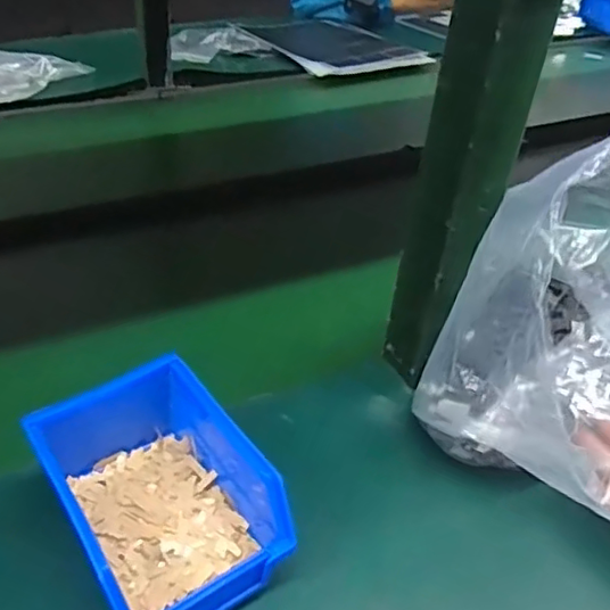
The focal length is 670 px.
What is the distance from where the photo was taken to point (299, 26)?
128.2 centimetres

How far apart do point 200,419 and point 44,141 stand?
2.181 feet

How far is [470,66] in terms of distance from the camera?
385 millimetres

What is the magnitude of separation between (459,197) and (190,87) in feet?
2.306

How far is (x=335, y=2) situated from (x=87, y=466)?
115.8 cm

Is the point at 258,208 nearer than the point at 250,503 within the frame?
No

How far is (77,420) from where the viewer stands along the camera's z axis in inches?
15.86

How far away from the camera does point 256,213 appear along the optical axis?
2.520ft

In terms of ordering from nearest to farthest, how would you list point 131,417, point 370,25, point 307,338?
1. point 131,417
2. point 307,338
3. point 370,25

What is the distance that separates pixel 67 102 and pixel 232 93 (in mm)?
259

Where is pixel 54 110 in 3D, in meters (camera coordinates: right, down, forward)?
(-0.358, -0.276, 0.916)

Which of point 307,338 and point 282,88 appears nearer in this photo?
point 307,338

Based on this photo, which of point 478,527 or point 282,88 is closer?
point 478,527

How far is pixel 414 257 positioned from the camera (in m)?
0.478

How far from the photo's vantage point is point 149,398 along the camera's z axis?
43.3 centimetres

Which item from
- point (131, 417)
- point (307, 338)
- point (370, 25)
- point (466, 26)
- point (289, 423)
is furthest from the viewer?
point (370, 25)

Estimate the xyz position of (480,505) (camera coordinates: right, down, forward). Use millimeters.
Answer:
(114, 132, 458)

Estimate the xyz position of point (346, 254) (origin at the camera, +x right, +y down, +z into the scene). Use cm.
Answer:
(4.9, -6.3, 83.7)

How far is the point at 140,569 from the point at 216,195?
44.8cm

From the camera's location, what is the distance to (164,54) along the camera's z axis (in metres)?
0.930

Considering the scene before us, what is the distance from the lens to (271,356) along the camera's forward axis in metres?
0.589

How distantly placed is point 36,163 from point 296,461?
69.1cm

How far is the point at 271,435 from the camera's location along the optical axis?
0.473 meters
